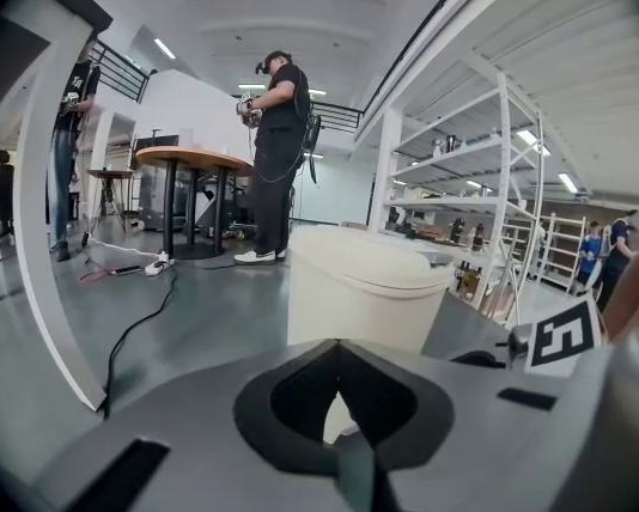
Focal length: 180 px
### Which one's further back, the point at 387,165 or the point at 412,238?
point at 387,165

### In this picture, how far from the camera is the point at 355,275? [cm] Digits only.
18

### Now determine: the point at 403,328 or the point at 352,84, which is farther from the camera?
point at 352,84

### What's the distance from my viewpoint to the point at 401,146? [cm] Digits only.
210

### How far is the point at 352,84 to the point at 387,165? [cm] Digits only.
514

